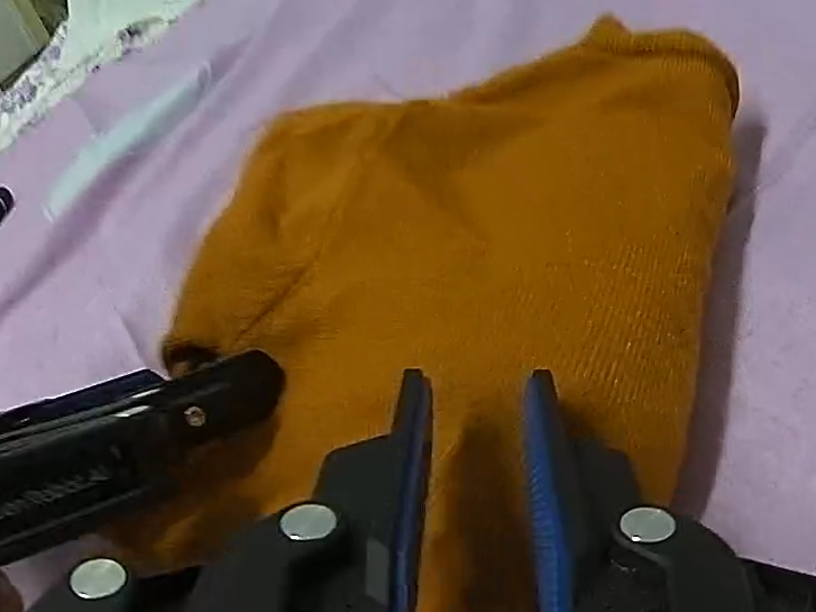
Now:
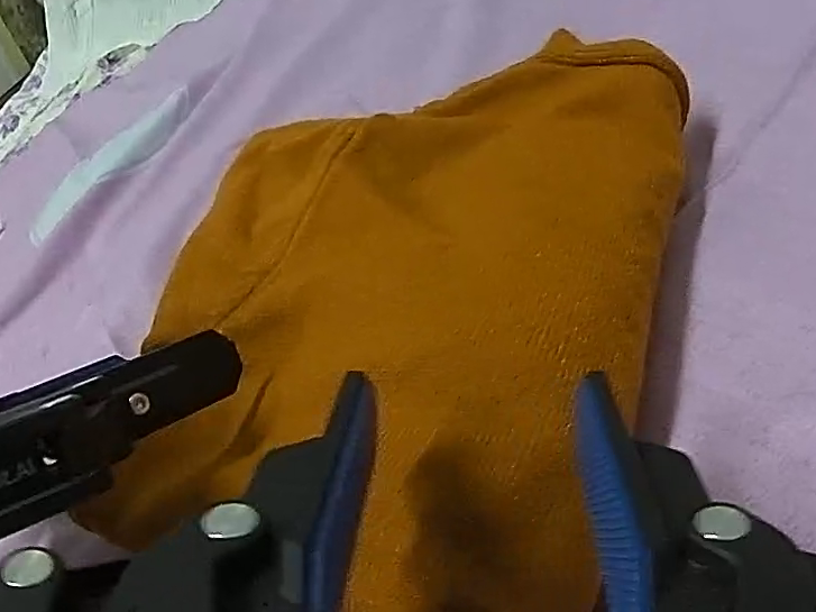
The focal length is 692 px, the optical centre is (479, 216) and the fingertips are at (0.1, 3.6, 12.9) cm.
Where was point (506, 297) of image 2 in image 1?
[553, 302]
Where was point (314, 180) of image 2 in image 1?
[346, 170]
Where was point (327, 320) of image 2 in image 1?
[362, 326]
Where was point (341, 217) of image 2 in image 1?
[375, 212]
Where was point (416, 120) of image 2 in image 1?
[452, 107]
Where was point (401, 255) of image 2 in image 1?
[438, 256]
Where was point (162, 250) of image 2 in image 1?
[180, 234]
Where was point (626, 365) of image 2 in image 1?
[680, 384]
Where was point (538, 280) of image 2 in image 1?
[586, 285]
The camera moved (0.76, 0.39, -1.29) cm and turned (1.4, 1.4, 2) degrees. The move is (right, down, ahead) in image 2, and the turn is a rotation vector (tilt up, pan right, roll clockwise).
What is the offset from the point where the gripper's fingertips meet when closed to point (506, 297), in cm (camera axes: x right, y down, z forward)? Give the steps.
In image 1: (553, 302)
Lens distortion: small
Corrected for the turn = (553, 302) rotated by (-1.4, -1.4, -2) degrees = (539, 317)
Disparity in x = 539 − 506 = 33 px
Pixels from centre = 539 − 479 = 60 px
Depth = (focal length × move right − pixels from centre × move ahead) / disparity = (692 × 0.76 − 60 × (-1.29)) / 33 = (525.92 − (-77.4)) / 33 = 603.32 / 33 = 18.3 cm
Right of the camera = (x − centre x) × depth / focal length = (506 − 479) × 18.3 / 692 = 0.7 cm
Down from the camera = (y − centre y) × depth / focal length = (297 − 216) × 18.3 / 692 = 2.1 cm
Offset = (right, down, depth) − fingertips = (0.7, 2.1, 18.3) − (0.1, 3.6, 12.9) = (0.6, -1.5, 5.4) cm
Between the fingers? no
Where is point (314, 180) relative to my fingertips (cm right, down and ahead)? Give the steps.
In image 1: (346, 170)
Lens distortion: too large to triangulate
Estimated depth ≈ 24.1 cm
Right of the camera ≈ -5.9 cm
Down from the camera ≈ -1.3 cm
Offset = (right, down, depth) − fingertips = (-5.9, -1.3, 24.1) − (0.1, 3.6, 12.9) = (-6.0, -4.9, 11.2) cm
Between the fingers? no
